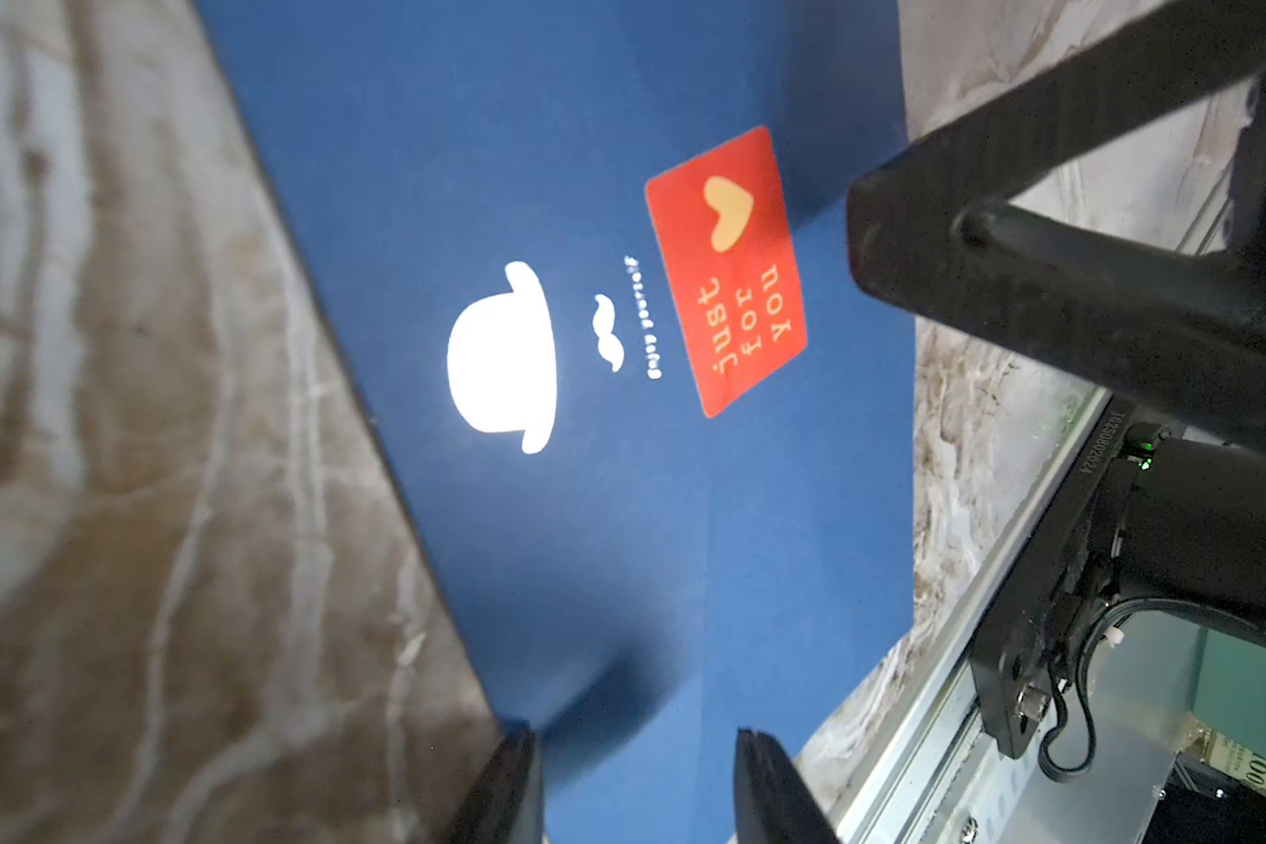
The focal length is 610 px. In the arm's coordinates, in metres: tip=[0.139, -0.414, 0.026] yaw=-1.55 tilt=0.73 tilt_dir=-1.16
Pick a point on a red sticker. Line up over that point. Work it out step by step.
Red sticker: at (715, 204)
Where the gripper would land: (602, 728)
Error right in the image ≈ 0.021 m
Error up in the image ≈ 0.081 m
Image right, in the arm's axes = (cos(yaw), sin(yaw)) = (cos(-1.55), sin(-1.55)) = (0.021, -1.000)
Image up, in the arm's axes = (-sin(yaw), cos(yaw)) = (1.000, 0.021)
Move = error right × image right + error up × image up = 0.021 × (0.021, -1.000) + 0.081 × (1.000, 0.021) = (0.081, -0.019) m
Target = tip + move = (0.139, -0.414) + (0.081, -0.019) = (0.220, -0.433) m
Distance to move = √(0.081² + (-0.019)²) = 0.083 m
Already lined up (within 0.02 m)? 0.083 ≥ 0.02, so no
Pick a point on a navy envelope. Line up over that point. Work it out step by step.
Navy envelope: at (491, 33)
Where the gripper would land: (602, 728)
Error right in the image ≈ -0.016 m
Error up in the image ≈ 0.095 m
Image right, in the arm's axes = (cos(yaw), sin(yaw)) = (cos(-1.55), sin(-1.55)) = (0.021, -1.000)
Image up, in the arm's axes = (-sin(yaw), cos(yaw)) = (1.000, 0.021)
Move = error right × image right + error up × image up = -0.016 × (0.021, -1.000) + 0.095 × (1.000, 0.021) = (0.095, 0.018) m
Target = tip + move = (0.139, -0.414) + (0.095, 0.018) = (0.234, -0.396) m
Distance to move = √(0.095² + 0.018²) = 0.097 m
Already lined up (within 0.02 m)? 0.097 ≥ 0.02, so no
